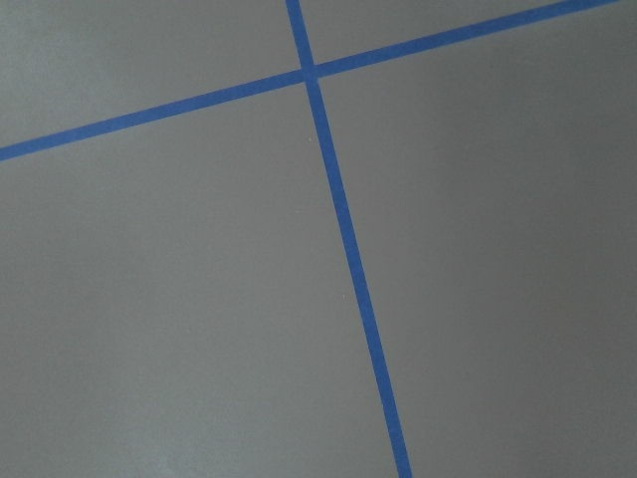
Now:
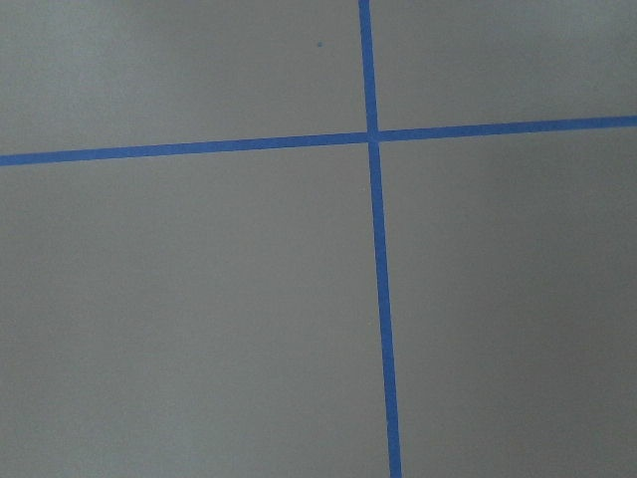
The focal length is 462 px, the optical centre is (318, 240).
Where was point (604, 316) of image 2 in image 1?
[619, 277]
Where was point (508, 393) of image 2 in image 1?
[516, 367]
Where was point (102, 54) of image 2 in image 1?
[51, 20]
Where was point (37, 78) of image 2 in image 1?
out of view
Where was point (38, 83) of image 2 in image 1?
out of view
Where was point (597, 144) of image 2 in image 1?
[606, 88]
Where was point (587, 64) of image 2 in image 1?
out of view
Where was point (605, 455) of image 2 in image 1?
[624, 427]
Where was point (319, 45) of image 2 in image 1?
out of view
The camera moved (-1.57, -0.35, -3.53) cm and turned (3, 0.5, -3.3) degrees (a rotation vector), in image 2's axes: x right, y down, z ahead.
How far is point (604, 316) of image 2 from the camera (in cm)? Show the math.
In image 1: (619, 277)
Lens distortion: small
With the camera's turn undone = (619, 277) rotated by (-3, -0.5, 3.3) degrees = (612, 318)
Parallax in x = 612 - 604 = 8 px, too small to triangulate
Depth by eye ≈ 39.9 cm
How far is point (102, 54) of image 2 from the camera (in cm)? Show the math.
In image 1: (51, 20)
Lens distortion: small
With the camera's turn undone = (51, 20) rotated by (-3, -0.5, 3.3) degrees = (64, 33)
Parallax in x = 64 - 102 = -38 px
Pixels from centre = 64 - 318 = -254 px
Depth = (focal length * move right - pixels from centre * move ahead) / parallax = (462 * (-1.57) - (-254) * (-3.53)) / (-38) = (-725.34 - 896.62) / (-38) = -1621.96 / (-38) = 42.7 cm
